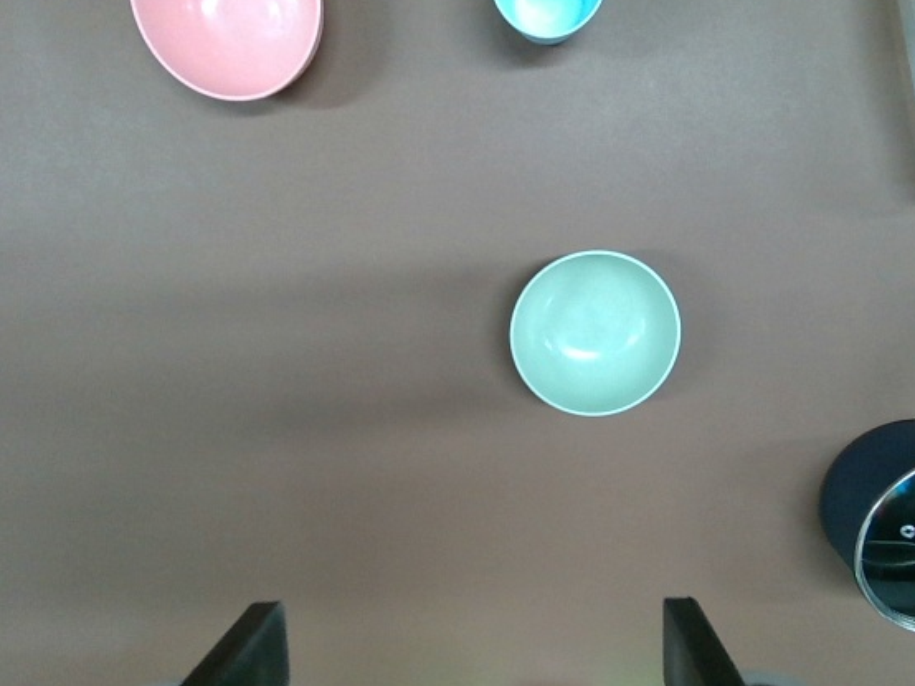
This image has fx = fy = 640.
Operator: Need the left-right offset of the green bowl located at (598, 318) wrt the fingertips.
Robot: Estimate: 8.2 centimeters right.
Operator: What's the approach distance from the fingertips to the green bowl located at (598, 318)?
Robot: 38.8 centimeters forward.
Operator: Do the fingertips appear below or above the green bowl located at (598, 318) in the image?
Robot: In the image, the fingertips are below the green bowl located at (598, 318).
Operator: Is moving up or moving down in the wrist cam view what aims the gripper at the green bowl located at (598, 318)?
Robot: Go up.
